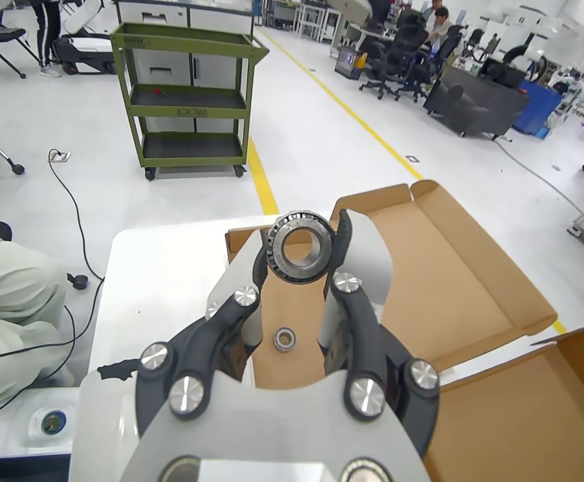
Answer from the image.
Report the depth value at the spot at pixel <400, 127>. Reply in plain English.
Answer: It's 2.66 metres away.
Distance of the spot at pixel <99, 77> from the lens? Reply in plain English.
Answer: Around 2.23 metres.
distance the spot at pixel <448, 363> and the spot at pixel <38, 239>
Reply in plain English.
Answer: Best guess: 1.59 metres.
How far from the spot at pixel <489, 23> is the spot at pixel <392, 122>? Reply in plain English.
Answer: Best guess: 1.95 metres.
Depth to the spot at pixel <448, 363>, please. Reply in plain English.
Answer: It's roughly 0.31 metres from the lens.
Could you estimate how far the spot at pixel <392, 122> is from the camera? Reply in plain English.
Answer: Maybe 2.71 metres.
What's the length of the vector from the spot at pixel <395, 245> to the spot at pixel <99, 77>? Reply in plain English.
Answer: Approximately 3.26 metres.
